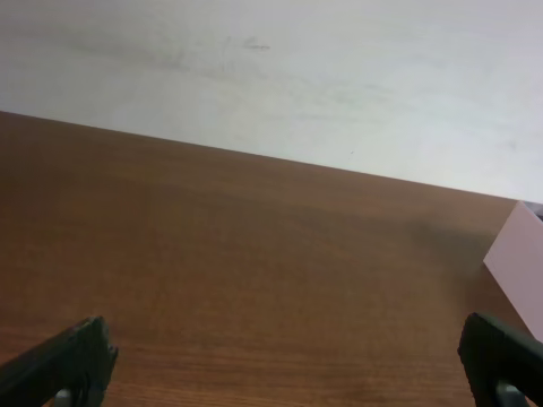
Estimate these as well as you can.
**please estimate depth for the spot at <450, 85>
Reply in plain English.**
About 55.9 cm from the camera.

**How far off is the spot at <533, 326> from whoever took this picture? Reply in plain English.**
I'd say 36.1 cm.

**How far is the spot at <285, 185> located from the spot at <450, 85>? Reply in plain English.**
About 30.5 cm apart.

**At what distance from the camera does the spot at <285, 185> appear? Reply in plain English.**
53.9 cm, roughly.

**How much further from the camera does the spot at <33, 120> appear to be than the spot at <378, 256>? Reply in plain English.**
It's 17.6 cm deeper.

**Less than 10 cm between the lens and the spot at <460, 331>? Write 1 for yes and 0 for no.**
0

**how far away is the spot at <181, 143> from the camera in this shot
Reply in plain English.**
Its depth is about 61.4 cm.

